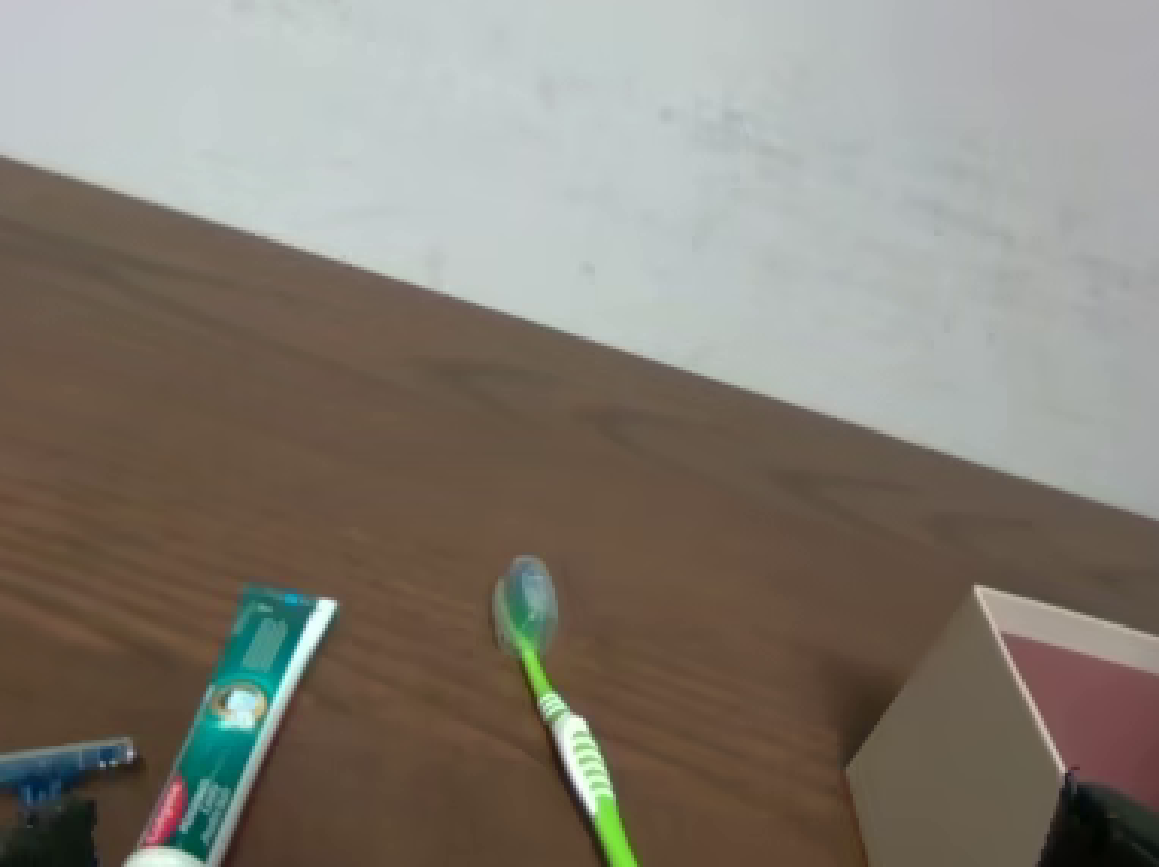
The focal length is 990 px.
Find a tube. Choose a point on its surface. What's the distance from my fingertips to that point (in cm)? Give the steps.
Where the fingertips would meet: at (543, 841), depth ≈ 9.5 cm
Tube: at (280, 629), depth ≈ 32.4 cm
Ahead = object depth - fingertip depth = 32.4 - 9.5 = 22.9 cm
Right of the fingertips ≈ -8.9 cm
Down from the fingertips ≈ 1.1 cm
Distance = √(ahead² + right² + down²) = √(22.9² + (-8.9)² + 1.1²) = 24.6 cm
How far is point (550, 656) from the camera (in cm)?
36.9
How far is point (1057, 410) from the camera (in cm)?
62.9
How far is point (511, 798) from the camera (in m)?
0.309
